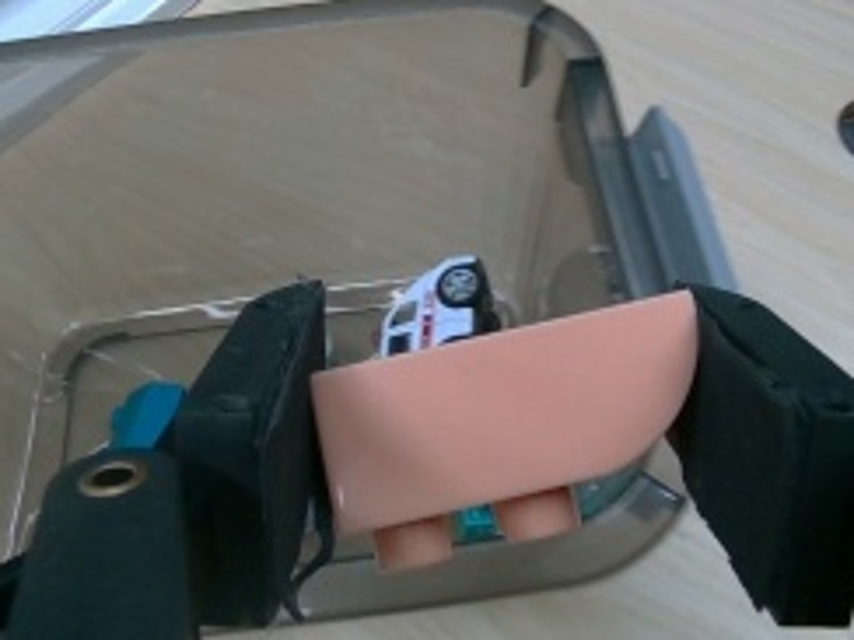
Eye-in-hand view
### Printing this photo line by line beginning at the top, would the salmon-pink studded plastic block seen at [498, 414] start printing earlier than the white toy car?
No

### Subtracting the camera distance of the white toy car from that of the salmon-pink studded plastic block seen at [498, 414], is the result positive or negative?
Negative

